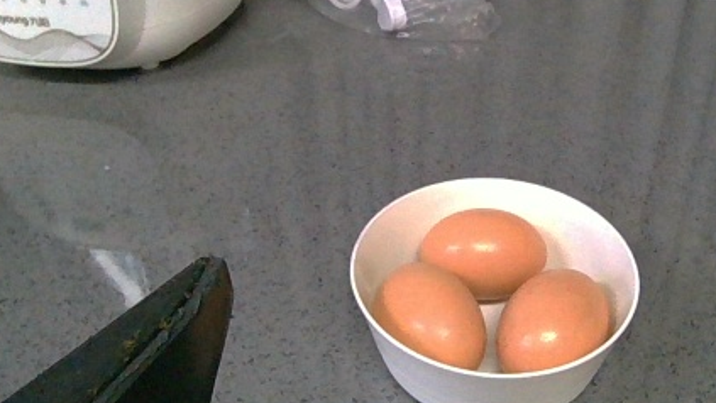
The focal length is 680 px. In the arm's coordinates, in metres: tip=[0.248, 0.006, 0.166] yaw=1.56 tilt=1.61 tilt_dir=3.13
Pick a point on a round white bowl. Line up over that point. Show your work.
Round white bowl: pixel (403, 369)
Going straight down, the gripper lands: below the image
Error right in the image: about -0.023 m
Error up in the image: about 0.106 m
Image right, in the arm's axes = (cos(yaw), sin(yaw)) = (cos(1.56), sin(1.56)) = (0.011, 1.000)
Image up, in the arm's axes = (-sin(yaw), cos(yaw)) = (-1.000, 0.011)
Move = error right * image right + error up * image up = -0.023 * (0.011, 1.000) + 0.106 * (-1.000, 0.011) = (-0.106, -0.022) m
Target = tip + move = (0.248, 0.006) + (-0.106, -0.022) = (0.142, -0.016) m
Distance to move = sqrt((-0.106)^2 + (-0.022)^2) = 0.108 m
Lined up before moving (within 0.02 m)? 0.108 >= 0.02, so no
